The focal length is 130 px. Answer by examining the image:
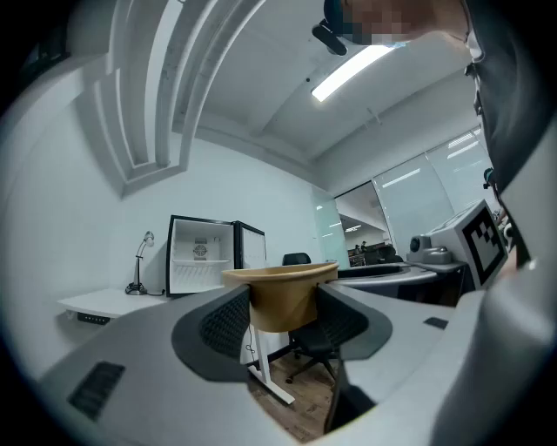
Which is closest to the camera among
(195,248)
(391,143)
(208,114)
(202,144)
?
(195,248)

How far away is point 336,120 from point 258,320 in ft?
9.962

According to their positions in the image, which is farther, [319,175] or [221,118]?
[319,175]

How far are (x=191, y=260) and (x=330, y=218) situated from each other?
2444 millimetres

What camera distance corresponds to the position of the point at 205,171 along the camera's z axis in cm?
126.1

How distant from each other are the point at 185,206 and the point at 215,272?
0.642 m

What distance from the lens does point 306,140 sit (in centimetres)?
252.9

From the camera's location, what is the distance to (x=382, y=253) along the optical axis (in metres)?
1.357

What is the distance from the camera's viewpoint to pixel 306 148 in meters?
2.725

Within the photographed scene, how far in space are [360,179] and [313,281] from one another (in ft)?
9.320

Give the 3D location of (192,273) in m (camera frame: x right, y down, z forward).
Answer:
(-0.617, 0.365, 0.787)

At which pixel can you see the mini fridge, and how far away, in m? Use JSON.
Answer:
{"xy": [205, 253], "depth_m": 0.892}

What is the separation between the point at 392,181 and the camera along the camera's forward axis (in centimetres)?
189.3

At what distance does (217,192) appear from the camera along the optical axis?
1271 mm

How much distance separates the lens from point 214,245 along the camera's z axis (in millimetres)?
952

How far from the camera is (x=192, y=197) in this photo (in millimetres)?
1094

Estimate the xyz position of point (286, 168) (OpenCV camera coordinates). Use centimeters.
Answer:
(11.2, -97.3, 227.8)

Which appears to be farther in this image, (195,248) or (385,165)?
(385,165)
